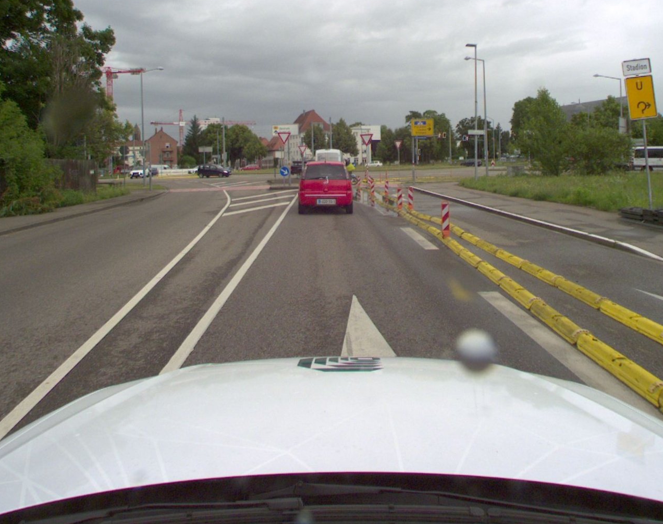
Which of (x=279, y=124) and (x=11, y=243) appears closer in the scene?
(x=11, y=243)

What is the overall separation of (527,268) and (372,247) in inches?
109

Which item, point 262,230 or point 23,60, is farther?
point 23,60

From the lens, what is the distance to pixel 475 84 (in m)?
28.1

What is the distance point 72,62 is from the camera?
27.0 m

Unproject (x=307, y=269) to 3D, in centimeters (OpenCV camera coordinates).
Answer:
(-34, 8, 734)

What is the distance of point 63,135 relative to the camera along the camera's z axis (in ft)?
83.0

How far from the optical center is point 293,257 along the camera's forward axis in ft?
27.3

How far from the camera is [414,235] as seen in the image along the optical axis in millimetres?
10441

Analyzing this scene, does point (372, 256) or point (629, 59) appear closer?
point (372, 256)

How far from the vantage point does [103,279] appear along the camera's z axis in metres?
7.19

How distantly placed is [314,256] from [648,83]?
815 cm

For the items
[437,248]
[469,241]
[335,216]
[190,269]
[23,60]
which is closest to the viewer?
[190,269]

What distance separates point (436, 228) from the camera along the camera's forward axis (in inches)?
430

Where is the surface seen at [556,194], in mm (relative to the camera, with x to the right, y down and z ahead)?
(7600, -2288, 16952)

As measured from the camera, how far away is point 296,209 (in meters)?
16.7

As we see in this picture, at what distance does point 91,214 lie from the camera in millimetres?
18445

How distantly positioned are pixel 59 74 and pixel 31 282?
22127 mm

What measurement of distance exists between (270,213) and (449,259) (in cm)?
852

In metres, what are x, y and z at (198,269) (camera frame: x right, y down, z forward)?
(-1.96, 0.08, 7.60)

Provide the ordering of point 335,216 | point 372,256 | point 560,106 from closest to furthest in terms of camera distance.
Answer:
1. point 372,256
2. point 335,216
3. point 560,106

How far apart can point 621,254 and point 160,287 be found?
6904 millimetres

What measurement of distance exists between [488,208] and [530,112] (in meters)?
20.9
